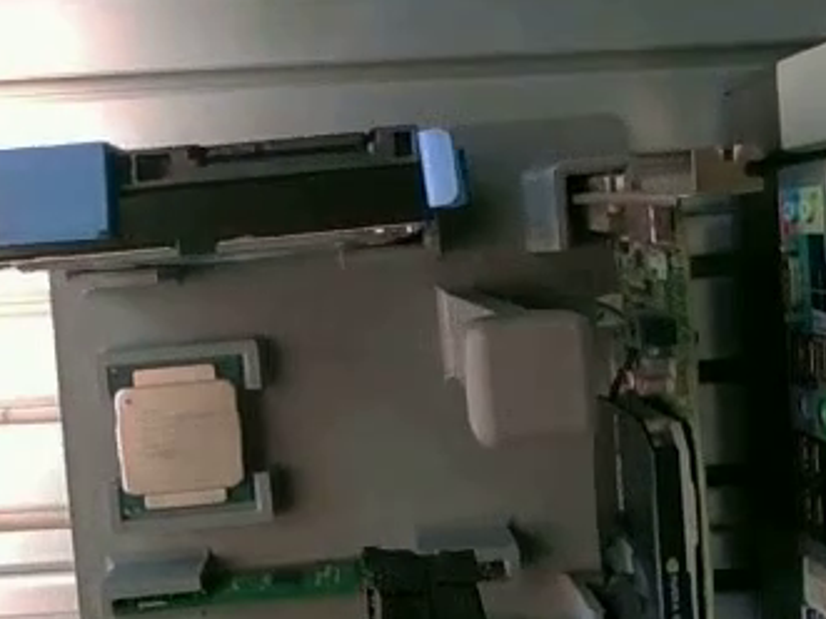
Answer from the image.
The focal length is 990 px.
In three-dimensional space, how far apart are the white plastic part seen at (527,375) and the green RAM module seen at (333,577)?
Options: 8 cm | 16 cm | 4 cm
16 cm
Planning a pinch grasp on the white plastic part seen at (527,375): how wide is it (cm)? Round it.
3 cm
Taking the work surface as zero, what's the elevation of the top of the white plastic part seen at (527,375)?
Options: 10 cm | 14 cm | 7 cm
14 cm
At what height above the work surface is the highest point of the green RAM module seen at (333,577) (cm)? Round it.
3 cm
